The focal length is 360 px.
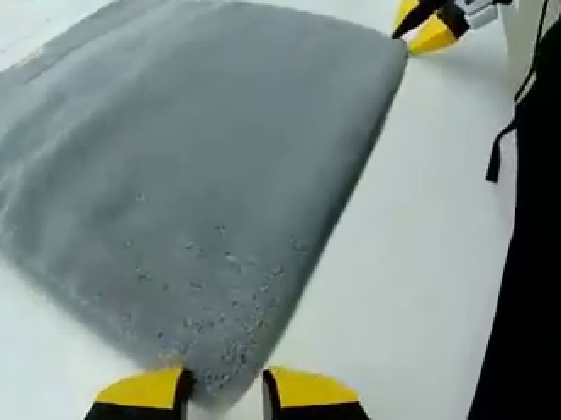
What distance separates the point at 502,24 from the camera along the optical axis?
1.363 ft

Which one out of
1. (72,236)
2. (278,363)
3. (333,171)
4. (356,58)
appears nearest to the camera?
(278,363)

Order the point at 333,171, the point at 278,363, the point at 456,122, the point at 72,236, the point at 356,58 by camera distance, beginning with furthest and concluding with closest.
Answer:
the point at 356,58 → the point at 456,122 → the point at 333,171 → the point at 72,236 → the point at 278,363

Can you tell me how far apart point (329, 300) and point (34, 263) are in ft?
0.449

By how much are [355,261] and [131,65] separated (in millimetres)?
232

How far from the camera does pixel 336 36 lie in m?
0.302

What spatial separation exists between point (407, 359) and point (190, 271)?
0.097 metres

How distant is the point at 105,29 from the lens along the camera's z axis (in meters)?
0.320

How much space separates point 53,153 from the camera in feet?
0.615

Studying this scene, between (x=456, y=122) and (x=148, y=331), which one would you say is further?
(x=456, y=122)

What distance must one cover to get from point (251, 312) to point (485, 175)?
165 millimetres

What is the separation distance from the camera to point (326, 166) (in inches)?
7.51

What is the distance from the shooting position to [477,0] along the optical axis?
0.788 ft

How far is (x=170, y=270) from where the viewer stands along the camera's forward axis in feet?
0.477

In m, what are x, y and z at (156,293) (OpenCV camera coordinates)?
(-0.050, 0.035, 0.138)

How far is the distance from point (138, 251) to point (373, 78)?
20.9cm

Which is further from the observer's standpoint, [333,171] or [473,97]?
[473,97]

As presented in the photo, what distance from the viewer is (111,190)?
17.1cm

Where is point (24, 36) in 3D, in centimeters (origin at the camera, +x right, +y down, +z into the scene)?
(-34.3, -24.2, 35.7)

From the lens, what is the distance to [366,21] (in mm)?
346

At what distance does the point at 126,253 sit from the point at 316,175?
0.102 metres

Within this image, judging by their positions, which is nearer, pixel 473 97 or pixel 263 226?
pixel 263 226

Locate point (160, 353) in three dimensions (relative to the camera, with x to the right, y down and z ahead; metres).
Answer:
(-0.044, 0.055, 0.123)
